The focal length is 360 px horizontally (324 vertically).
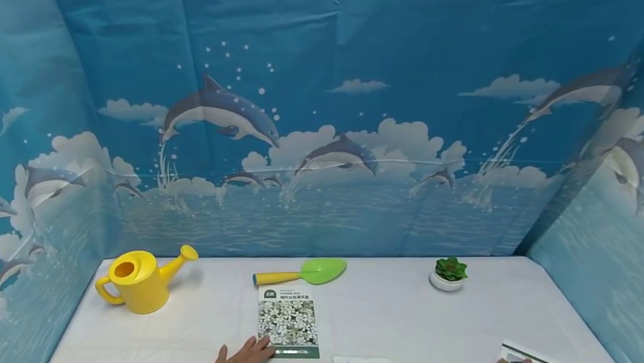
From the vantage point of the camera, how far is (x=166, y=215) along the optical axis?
0.702m

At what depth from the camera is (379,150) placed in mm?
669

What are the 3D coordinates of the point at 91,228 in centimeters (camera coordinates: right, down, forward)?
(-49.7, 11.1, 69.2)

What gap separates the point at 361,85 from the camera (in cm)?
56.3

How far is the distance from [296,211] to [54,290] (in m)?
0.493

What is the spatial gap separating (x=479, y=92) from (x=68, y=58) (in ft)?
2.071

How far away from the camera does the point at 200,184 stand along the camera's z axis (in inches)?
25.45

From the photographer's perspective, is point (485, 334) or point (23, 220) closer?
point (23, 220)

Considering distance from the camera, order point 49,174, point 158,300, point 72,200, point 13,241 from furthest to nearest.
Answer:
point 158,300, point 72,200, point 49,174, point 13,241

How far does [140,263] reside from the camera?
654 mm

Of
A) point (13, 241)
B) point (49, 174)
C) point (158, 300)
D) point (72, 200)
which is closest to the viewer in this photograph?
point (13, 241)

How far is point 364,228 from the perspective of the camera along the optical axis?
2.667ft

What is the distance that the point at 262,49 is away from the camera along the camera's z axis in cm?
50.0

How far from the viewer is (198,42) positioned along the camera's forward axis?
1.576 ft

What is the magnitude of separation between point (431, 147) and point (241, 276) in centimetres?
49.1

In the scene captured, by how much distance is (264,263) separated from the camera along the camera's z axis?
2.728 ft

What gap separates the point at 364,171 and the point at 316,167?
9.6 cm

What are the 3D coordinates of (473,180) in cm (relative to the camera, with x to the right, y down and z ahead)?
(27.2, 0.0, 73.2)

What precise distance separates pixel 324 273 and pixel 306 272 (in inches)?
1.47

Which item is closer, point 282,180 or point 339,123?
point 339,123

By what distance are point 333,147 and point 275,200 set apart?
0.169 meters

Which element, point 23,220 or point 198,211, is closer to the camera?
point 23,220

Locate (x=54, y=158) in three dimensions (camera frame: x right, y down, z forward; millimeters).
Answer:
(-466, -48, 553)
